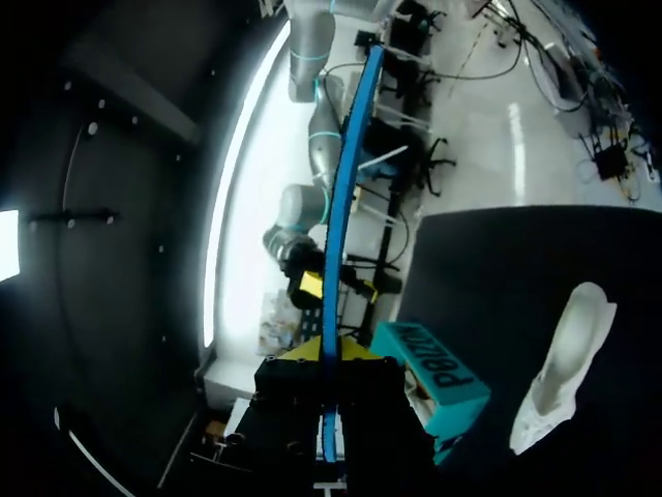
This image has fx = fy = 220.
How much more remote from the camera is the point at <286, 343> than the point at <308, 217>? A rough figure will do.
2.7 m
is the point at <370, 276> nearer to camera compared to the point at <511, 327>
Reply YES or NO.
NO
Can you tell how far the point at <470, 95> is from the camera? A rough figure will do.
1.4 m
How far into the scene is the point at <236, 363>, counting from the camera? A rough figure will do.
3.3 m
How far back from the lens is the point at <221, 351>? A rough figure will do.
3.3 m
